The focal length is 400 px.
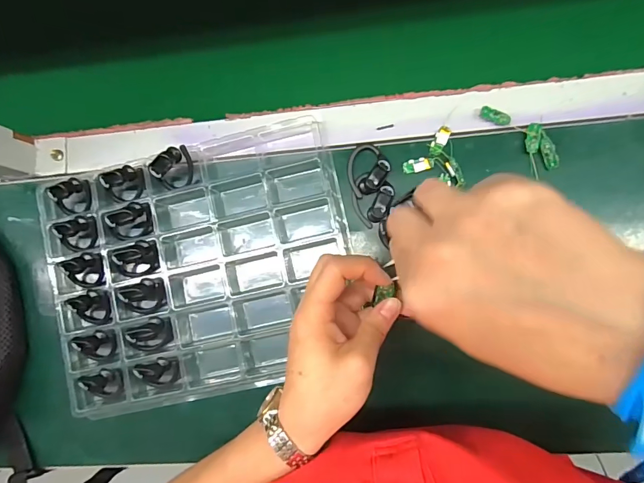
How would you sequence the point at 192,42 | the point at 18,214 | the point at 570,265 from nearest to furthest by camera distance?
the point at 570,265 → the point at 18,214 → the point at 192,42

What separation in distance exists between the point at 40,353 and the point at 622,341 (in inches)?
19.86

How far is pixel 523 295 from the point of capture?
0.466 ft

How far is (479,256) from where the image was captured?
0.492 feet

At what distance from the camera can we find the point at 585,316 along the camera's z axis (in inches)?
5.24

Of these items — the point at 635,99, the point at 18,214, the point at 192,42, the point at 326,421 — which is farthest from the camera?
the point at 192,42

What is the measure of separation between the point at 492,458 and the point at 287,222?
256 millimetres

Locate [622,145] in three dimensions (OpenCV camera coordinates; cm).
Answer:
(27.6, -8.8, 35.5)

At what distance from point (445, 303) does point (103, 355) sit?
38.5cm

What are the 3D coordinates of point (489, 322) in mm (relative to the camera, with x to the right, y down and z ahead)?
(64, 31, 149)

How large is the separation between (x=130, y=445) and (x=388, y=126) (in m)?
0.411

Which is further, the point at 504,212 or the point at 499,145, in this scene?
the point at 499,145

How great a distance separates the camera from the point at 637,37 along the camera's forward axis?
27.92 inches

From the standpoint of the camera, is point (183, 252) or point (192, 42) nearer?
point (183, 252)

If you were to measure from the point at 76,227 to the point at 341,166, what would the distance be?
263 millimetres

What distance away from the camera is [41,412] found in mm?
423

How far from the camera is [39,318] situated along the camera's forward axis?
0.431 meters

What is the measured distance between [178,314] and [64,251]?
0.485 ft

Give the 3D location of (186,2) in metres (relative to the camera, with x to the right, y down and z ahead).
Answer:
(-0.206, -0.366, 0.617)

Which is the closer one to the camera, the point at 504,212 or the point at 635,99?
the point at 504,212

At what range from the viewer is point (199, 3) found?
0.633m

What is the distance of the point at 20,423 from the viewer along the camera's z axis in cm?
42.3

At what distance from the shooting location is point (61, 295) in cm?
40.7
